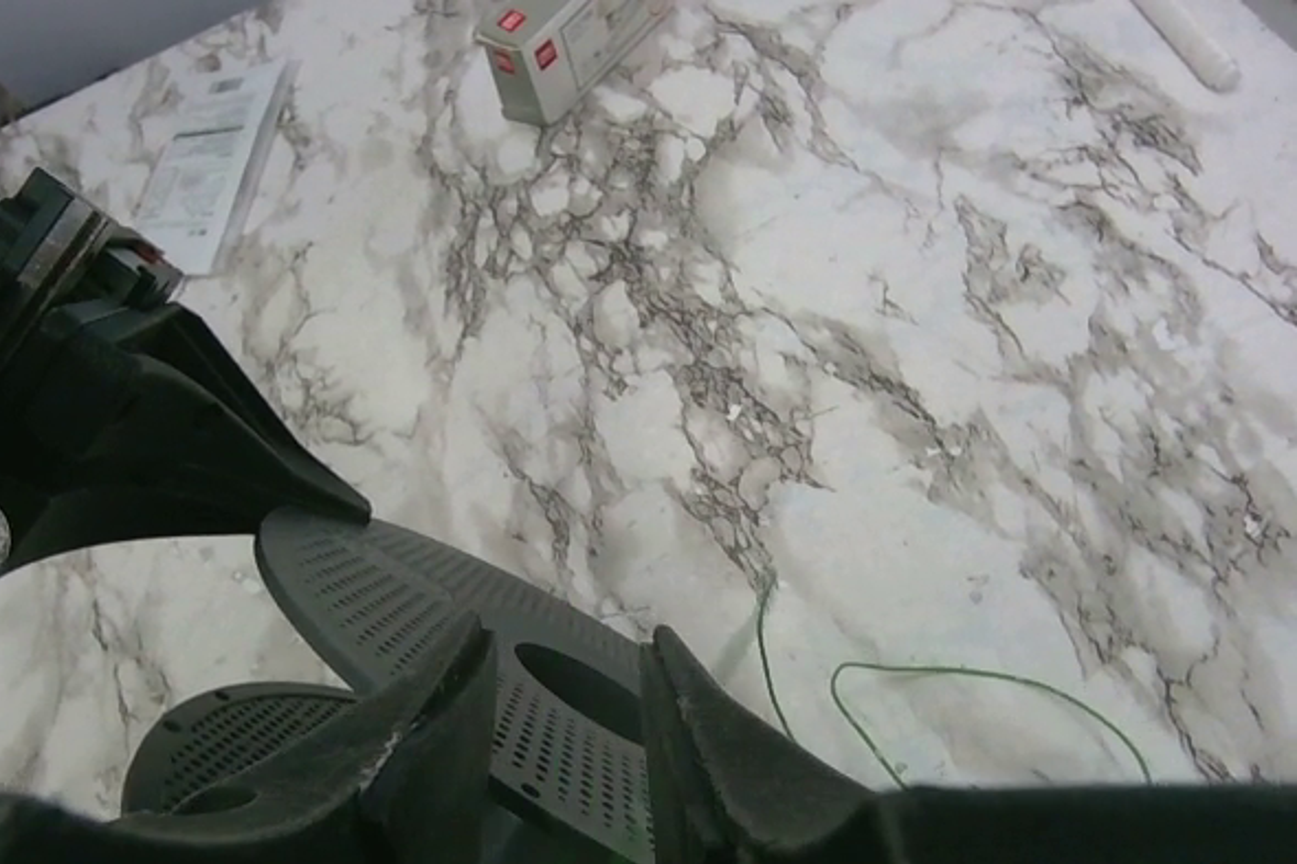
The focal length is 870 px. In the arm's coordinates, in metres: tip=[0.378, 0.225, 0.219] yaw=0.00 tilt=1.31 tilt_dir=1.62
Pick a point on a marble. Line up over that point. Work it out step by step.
Marble: at (889, 306)
Going straight down, the gripper lands at: (698, 803)
Offset right in the picture ≈ 0.102 m
Offset up in the picture ≈ 0.214 m
Picture right, in the arm's axes = (cos(yaw), sin(yaw)) = (cos(0.00), sin(0.00)) = (1.000, 0.000)
Picture up, in the arm's axes = (-sin(yaw), cos(yaw)) = (0.000, 1.000)
Move = offset right × picture right + offset up × picture up = 0.102 × (1.000, 0.000) + 0.214 × (0.000, 1.000) = (0.102, 0.214) m
New position = tip + move = (0.378, 0.225) + (0.102, 0.214) = (0.480, 0.439) m
Distance to move = √(0.102² + 0.214²) = 0.237 m
Lined up to begin with (within 0.02 m)? 0.237 ≥ 0.02, so no
